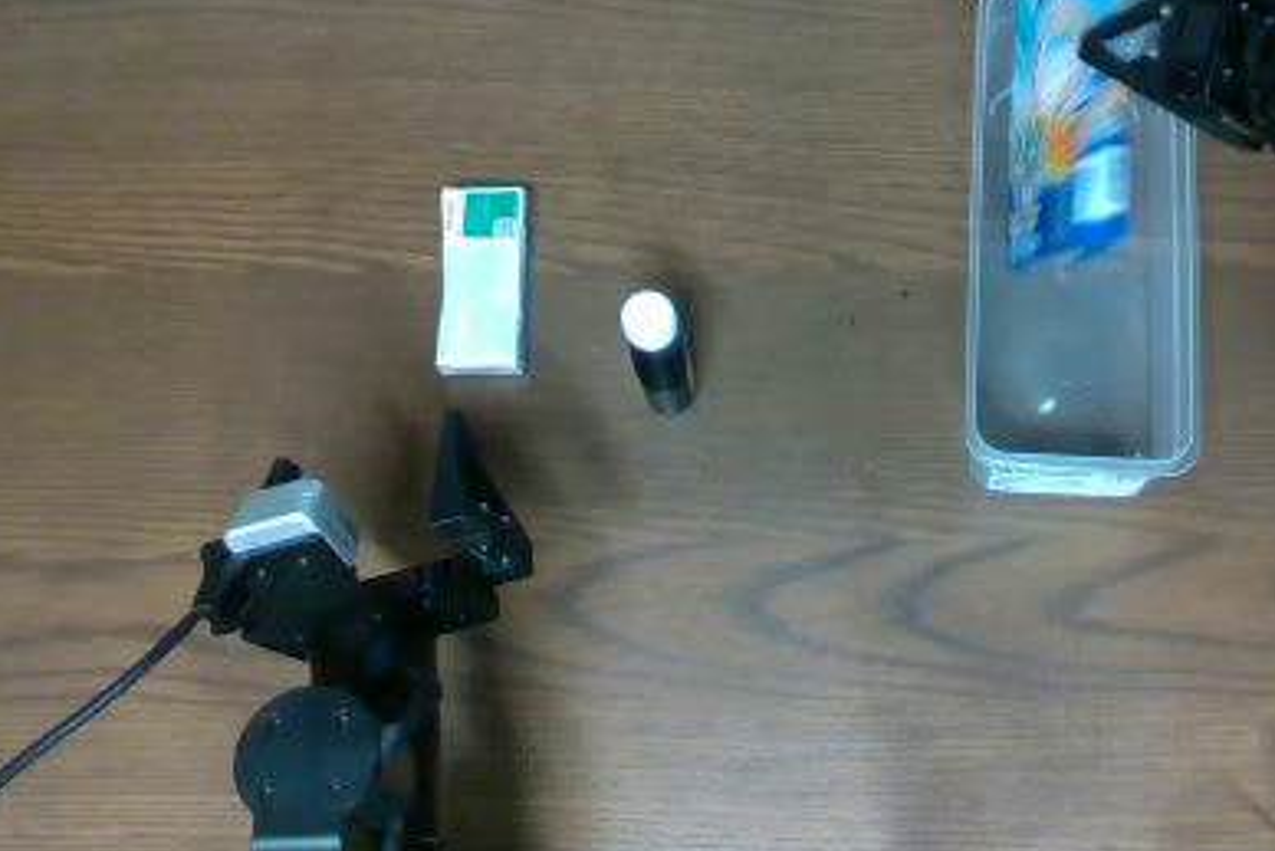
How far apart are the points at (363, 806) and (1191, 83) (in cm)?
48.8
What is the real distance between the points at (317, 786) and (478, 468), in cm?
19.8
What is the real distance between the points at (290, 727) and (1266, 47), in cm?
53.1
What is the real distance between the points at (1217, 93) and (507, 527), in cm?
40.2
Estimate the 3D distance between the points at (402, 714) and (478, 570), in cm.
8.2
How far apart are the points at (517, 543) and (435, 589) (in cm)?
5.3
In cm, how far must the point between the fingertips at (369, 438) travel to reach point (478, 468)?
6.1
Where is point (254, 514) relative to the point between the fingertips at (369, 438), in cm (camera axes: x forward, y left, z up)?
-2.8, 4.7, -3.5
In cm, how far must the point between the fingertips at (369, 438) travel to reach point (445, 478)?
7.3
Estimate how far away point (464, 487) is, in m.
0.700
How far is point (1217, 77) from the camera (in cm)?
71.2
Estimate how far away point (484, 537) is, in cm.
70.5
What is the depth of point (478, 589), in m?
0.723
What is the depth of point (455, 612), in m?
0.717
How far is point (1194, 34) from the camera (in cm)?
72.8
